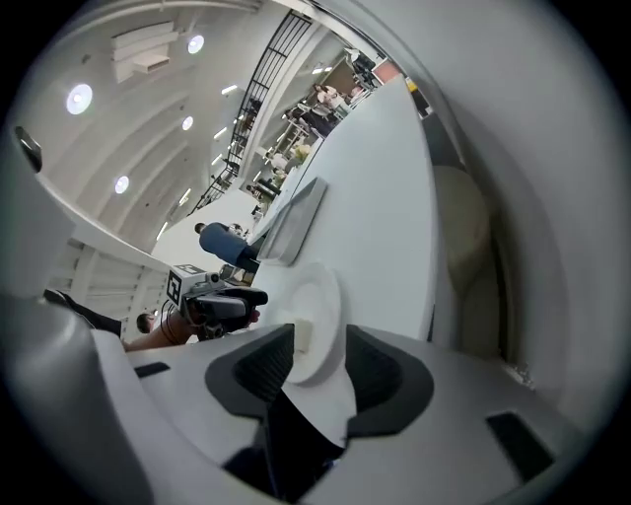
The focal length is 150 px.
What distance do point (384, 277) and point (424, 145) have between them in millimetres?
182

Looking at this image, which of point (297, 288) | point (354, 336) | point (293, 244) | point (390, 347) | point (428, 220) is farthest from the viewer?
point (293, 244)

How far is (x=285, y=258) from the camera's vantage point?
29.6 centimetres

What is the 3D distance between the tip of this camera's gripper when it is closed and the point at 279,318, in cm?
17.4

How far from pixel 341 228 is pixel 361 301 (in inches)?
4.69

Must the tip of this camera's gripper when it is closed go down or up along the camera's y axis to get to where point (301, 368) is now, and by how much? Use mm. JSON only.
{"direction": "down", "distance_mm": 77}

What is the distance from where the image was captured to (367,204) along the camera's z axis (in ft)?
0.646

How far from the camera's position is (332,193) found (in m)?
0.311

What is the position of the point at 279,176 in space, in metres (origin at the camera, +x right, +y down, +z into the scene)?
(-0.331, -0.658, 1.191)

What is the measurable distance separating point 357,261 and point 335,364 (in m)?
0.109

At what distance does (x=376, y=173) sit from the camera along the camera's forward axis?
0.694ft

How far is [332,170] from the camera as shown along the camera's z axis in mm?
397

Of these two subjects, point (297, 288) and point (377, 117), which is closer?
point (297, 288)

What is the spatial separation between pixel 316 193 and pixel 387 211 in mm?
207

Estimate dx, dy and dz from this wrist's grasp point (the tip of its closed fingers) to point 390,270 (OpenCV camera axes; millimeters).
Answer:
(73, -36, 19)

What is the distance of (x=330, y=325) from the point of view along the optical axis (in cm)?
14.5

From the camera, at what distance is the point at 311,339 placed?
0.160 meters

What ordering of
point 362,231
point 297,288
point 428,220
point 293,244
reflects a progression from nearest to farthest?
point 428,220
point 362,231
point 297,288
point 293,244

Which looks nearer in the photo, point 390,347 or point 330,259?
point 390,347

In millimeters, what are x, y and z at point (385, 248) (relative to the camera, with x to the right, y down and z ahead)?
(68, -4, 141)

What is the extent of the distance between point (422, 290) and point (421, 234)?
0.049 m

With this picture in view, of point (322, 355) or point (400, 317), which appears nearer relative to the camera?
point (400, 317)

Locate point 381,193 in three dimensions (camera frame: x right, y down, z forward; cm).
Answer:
(8.5, -7.7, 18.2)

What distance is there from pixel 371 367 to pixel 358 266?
0.106 meters

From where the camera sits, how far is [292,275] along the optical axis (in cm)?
29.2

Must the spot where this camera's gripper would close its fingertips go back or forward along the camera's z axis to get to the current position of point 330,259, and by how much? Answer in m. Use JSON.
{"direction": "forward", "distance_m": 0.103}

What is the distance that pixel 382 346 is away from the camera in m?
0.066
